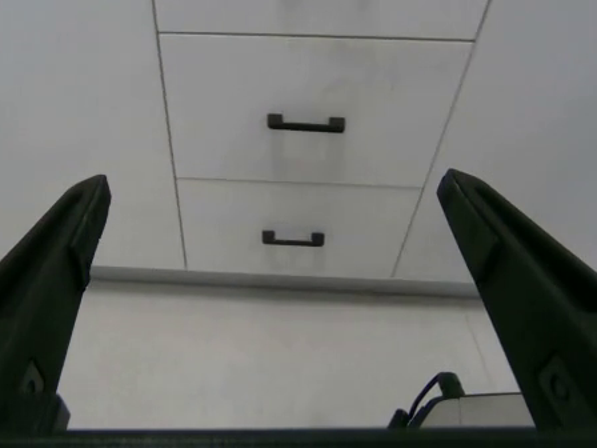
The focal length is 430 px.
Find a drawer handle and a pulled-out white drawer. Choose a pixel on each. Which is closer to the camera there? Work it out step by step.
Drawer handle: at (335, 127), depth ≈ 56.7 cm
Pulled-out white drawer: at (352, 2), depth ≈ 48.4 cm
Depths: 48.4 < 56.7
Answer: pulled-out white drawer
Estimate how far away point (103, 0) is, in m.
0.493
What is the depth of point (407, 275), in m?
0.773
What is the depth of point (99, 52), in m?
0.533
